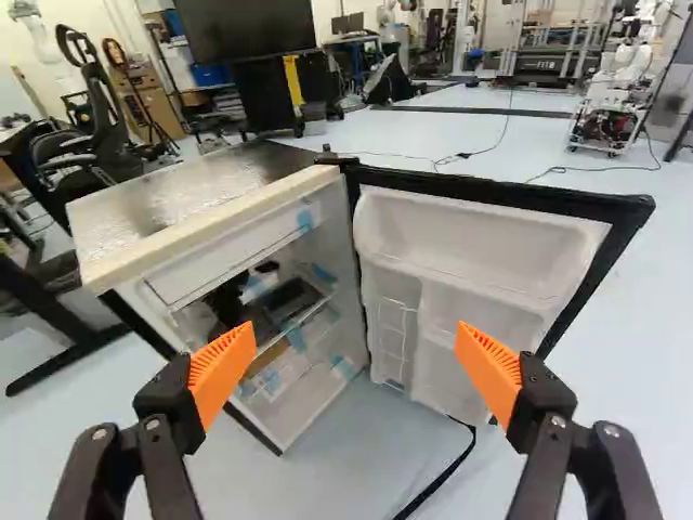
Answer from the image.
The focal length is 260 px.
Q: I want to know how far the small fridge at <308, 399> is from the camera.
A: Approximately 0.908 metres.
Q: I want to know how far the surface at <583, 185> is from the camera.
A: Approximately 2.004 metres.
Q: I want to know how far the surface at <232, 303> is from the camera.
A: Approximately 0.782 metres.
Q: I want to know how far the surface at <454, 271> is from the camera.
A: Approximately 0.504 metres.
